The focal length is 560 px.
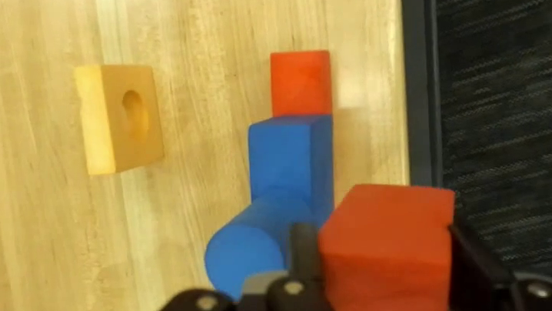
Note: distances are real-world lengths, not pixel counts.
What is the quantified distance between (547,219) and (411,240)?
1327mm

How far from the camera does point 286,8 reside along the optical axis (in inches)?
16.61

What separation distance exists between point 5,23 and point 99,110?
169 millimetres

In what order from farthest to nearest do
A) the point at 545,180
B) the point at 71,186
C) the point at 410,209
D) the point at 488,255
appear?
the point at 545,180, the point at 71,186, the point at 410,209, the point at 488,255

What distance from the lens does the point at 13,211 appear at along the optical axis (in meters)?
0.514

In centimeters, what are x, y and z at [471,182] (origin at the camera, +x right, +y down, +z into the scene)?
(48.2, 6.8, 138.3)

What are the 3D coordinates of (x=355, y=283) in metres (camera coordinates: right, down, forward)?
(0.023, 0.036, 0.158)

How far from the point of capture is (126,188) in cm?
48.1

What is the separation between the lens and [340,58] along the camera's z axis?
41.6cm

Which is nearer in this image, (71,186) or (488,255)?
(488,255)

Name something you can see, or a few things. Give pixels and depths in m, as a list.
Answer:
- blue cylinder (244,259): 0.250 m

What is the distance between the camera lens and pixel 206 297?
0.115m

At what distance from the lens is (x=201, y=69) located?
0.446m

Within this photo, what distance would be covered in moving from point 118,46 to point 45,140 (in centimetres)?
10.9

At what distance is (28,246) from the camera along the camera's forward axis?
515 millimetres

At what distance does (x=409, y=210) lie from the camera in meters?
0.182

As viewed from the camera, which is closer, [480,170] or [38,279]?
[38,279]

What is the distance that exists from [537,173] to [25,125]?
118.0 centimetres
